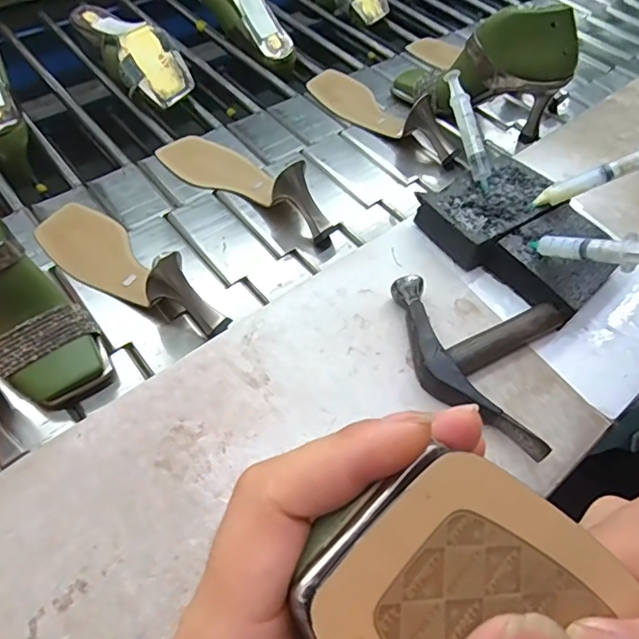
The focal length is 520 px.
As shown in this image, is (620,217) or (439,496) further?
(620,217)

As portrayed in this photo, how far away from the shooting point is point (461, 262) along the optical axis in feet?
1.547

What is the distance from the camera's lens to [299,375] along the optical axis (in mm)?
404

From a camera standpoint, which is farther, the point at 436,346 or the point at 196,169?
the point at 196,169

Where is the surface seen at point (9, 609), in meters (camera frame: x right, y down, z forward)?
(-0.179, 0.168, 0.302)

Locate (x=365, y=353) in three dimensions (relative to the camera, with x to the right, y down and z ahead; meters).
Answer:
(0.037, 0.027, 0.422)

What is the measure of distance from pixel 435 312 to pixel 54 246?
0.383m

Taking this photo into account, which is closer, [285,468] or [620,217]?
[285,468]

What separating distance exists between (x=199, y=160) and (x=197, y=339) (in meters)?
0.240

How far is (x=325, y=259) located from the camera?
559 millimetres

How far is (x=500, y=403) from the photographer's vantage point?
404 millimetres

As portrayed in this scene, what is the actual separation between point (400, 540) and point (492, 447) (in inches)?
10.90

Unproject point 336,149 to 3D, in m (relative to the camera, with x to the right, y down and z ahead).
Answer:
(0.021, -0.213, 0.658)

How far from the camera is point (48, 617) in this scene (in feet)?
0.991

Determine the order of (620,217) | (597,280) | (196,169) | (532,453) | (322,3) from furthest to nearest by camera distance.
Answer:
(322,3) → (196,169) → (620,217) → (597,280) → (532,453)

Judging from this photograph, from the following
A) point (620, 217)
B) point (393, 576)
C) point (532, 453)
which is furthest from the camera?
point (620, 217)

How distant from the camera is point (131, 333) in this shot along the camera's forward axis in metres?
0.483

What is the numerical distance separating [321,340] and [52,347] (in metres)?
0.223

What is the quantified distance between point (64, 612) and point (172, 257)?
0.898 ft

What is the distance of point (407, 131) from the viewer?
652 millimetres

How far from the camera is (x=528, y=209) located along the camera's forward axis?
1.581 ft

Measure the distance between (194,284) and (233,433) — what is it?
0.656ft

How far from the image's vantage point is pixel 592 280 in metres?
0.439
